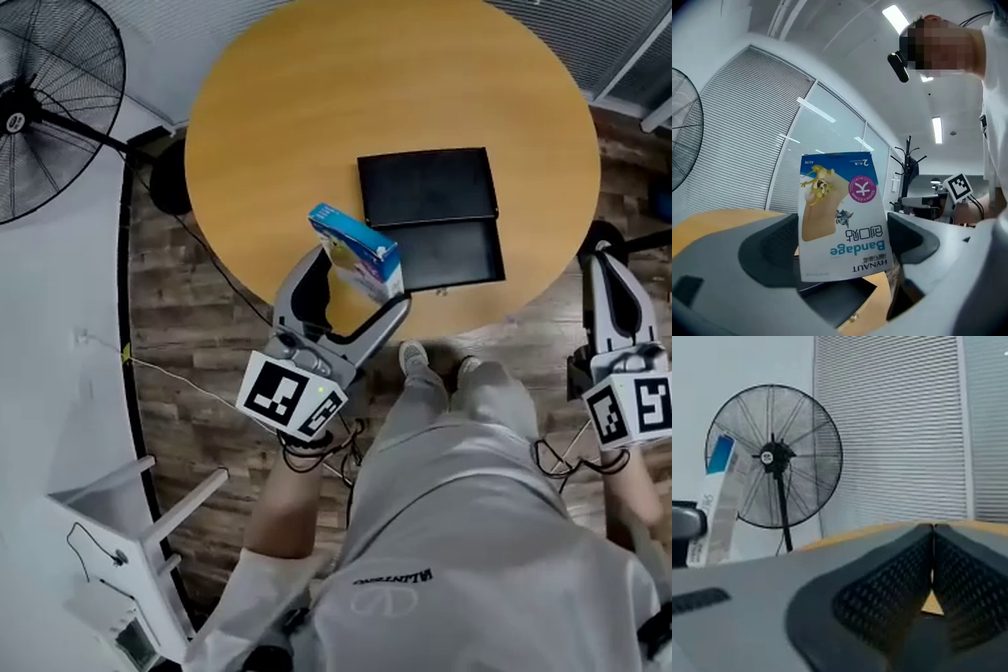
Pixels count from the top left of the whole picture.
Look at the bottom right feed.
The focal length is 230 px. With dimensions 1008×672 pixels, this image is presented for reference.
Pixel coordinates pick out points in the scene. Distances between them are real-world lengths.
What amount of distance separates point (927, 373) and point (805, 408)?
2.254ft

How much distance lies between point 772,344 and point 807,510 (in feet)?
3.91

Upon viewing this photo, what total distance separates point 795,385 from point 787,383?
59 millimetres

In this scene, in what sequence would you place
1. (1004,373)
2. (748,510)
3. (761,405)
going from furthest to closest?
(748,510)
(761,405)
(1004,373)

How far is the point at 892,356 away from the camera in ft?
3.46

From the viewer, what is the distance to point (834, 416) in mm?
1465

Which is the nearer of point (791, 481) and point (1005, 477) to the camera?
point (1005, 477)

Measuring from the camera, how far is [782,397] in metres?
1.23

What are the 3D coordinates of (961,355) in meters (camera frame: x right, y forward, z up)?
(0.510, 0.778, 0.654)

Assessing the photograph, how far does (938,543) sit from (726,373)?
5.655 ft

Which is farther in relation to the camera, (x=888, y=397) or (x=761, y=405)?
(x=761, y=405)

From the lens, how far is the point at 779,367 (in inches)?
61.72

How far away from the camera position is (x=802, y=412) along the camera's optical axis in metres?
1.25

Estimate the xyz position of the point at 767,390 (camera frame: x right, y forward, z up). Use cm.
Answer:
(-42.9, 121.5, 57.4)

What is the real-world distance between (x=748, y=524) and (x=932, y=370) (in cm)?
148.7

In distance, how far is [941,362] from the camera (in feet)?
2.86

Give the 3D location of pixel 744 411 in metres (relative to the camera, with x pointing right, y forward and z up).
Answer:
(-0.545, 1.252, 0.455)

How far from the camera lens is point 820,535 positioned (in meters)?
1.86

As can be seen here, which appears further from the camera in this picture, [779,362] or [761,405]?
[779,362]

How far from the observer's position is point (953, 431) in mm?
936

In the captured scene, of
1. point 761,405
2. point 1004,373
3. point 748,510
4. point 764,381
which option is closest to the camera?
point 1004,373

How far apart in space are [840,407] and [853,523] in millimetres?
743

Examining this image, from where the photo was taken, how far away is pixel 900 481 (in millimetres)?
1233
